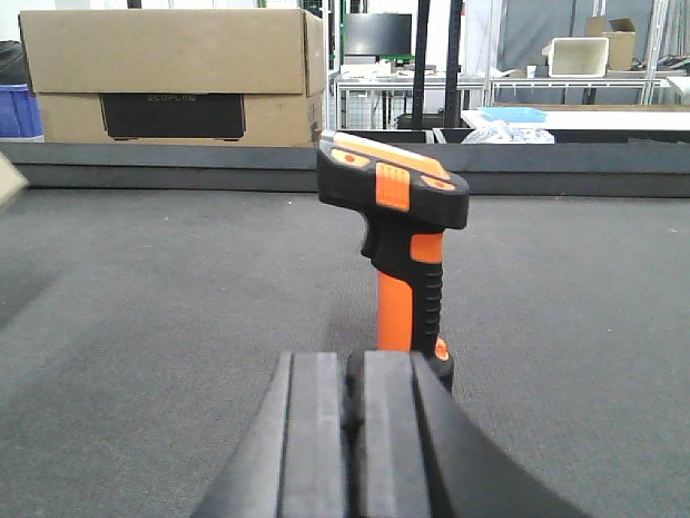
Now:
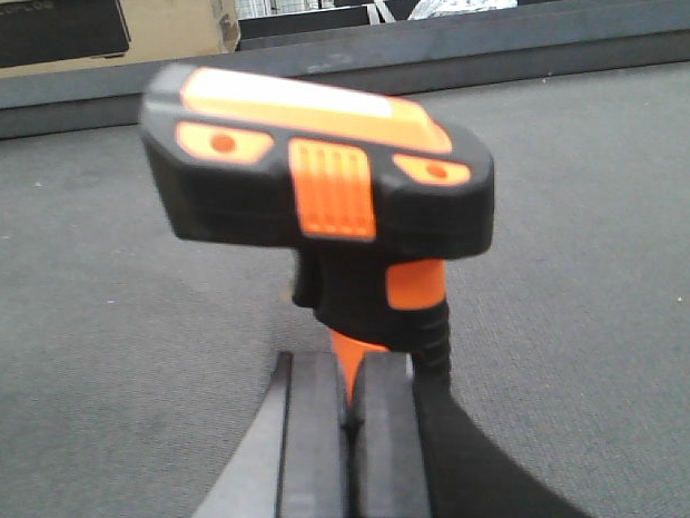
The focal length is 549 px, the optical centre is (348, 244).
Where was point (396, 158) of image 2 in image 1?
[422, 176]
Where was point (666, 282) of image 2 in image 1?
[604, 322]
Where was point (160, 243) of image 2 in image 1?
[256, 262]
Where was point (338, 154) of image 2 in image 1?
[397, 170]
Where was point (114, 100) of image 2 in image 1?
[224, 170]
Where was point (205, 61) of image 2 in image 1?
[295, 151]
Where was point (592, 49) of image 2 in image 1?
[595, 177]
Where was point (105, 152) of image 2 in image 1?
[213, 205]
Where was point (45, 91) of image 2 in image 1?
[177, 158]
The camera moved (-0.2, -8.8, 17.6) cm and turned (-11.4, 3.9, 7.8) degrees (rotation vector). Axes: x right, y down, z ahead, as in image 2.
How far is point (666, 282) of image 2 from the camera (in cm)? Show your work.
Same point in image 1: (604, 322)
Lens distortion: small
Corrected for the turn = (604, 322) rotated by (11.4, -3.9, -7.8) degrees = (560, 180)
Shift in x = 560 - 666 = -106 px
Pixels from centre = 560 - 348 = 212 px
Depth = (focal length * move right - pixels from centre * move ahead) / shift = (549 * (-0.2) - 212 * 17.6) / (-106) = (-109.8 - 3731.2) / (-106) = -3841 / (-106) = 36.2 cm
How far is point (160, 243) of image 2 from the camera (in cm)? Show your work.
Same point in image 1: (256, 262)
Lens distortion: small
Corrected for the turn = (256, 262) rotated by (11.4, -3.9, -7.8) degrees = (212, 167)
Shift in y = 167 - 243 = -76 px
Pixels from centre = 167 - 244 = -77 px
Depth = (focal length * move down - pixels from centre * move ahead) / shift = (549 * (-8.8) - (-77) * 17.6) / (-76) = (-4831.2 - (-1355.2)) / (-76) = -3476 / (-76) = 45.7 cm
